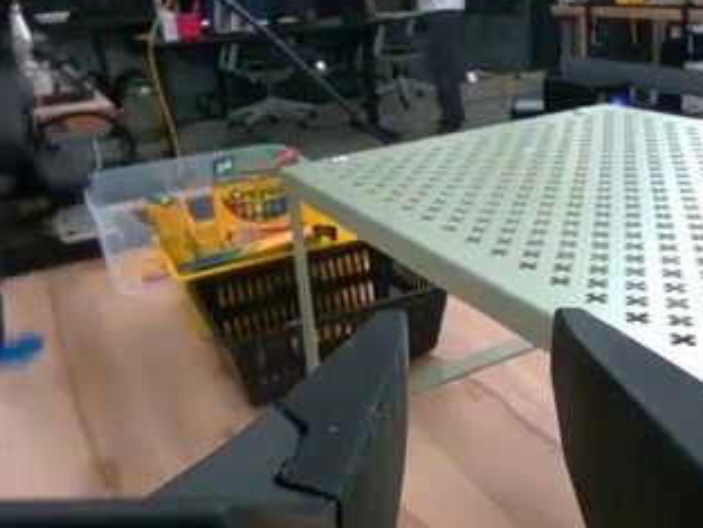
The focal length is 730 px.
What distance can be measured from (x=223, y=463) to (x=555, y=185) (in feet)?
0.92

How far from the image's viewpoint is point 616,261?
23.8 centimetres

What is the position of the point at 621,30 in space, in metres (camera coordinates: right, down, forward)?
(1.344, -1.163, 3.472)

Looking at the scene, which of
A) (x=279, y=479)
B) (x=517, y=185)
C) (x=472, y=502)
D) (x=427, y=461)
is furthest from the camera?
(x=427, y=461)

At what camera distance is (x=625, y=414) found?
7.7 cm

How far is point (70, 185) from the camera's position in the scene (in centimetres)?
43.8

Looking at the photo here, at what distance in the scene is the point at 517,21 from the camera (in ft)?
14.53

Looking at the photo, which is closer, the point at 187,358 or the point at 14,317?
the point at 187,358

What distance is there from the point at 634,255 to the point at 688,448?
0.627 feet

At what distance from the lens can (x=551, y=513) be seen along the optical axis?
0.35 meters

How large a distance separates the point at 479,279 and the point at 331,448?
0.18 meters

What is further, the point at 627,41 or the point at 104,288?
the point at 627,41

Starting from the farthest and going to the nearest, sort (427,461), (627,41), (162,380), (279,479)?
(627,41), (162,380), (427,461), (279,479)

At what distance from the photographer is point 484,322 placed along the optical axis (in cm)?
53.3

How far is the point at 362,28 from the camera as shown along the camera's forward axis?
442.9 centimetres

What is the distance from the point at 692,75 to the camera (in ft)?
9.88

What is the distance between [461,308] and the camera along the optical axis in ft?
1.83

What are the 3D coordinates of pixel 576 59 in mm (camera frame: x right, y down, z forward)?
(1125, -1021, 3517)

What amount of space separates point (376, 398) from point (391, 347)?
0.01 meters

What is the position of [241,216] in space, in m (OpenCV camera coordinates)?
(-0.082, -0.037, 0.571)

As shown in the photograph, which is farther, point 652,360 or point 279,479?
point 652,360

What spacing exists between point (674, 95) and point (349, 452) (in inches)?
140.84

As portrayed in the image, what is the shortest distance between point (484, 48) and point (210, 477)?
4710mm
